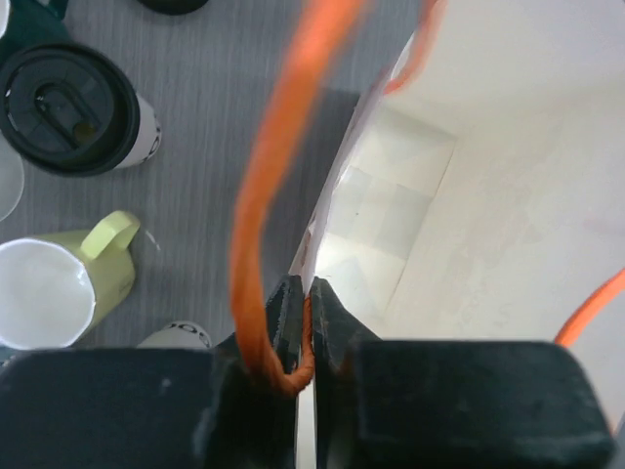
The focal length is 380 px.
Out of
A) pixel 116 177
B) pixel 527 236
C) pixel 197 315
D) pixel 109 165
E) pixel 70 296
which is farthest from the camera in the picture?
pixel 197 315

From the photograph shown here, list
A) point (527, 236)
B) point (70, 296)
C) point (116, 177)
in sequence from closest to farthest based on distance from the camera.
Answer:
point (527, 236) < point (70, 296) < point (116, 177)

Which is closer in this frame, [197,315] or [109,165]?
[109,165]

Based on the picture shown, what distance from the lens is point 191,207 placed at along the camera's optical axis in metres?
0.378

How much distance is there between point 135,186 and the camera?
1.216ft

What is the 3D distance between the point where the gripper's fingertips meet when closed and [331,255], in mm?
249

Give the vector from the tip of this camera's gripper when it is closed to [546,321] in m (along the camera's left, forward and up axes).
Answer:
(-0.121, 0.042, -0.025)

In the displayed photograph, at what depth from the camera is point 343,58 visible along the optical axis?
1.222 ft

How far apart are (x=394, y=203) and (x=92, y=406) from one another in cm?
38.3

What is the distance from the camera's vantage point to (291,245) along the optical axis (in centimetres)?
39.2

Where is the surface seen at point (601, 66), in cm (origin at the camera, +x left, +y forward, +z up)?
(-15.6, 20.5, 9.2)

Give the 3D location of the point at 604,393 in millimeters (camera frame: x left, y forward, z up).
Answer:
(-113, 147, -61)

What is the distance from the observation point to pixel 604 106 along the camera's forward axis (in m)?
0.204

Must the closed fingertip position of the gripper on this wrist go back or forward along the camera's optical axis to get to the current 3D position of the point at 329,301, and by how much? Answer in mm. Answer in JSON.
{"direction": "back", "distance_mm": 37}

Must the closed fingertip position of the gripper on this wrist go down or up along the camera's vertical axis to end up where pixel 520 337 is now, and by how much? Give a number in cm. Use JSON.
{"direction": "down", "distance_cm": 3.6}

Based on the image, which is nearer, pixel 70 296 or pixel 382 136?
pixel 70 296

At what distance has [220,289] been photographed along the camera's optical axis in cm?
39.2

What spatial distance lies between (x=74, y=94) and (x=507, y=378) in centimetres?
28.8

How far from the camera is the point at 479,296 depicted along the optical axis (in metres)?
0.254

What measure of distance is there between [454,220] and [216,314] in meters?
0.249

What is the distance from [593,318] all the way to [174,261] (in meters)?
0.341

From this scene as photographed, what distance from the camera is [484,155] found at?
0.318 m

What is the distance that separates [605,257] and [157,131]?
0.337 m

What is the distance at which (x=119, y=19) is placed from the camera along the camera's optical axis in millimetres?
350

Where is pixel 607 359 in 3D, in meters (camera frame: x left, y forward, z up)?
(-0.117, 0.151, -0.049)

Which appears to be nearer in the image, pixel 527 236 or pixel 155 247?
pixel 527 236

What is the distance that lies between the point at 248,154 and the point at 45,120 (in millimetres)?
172
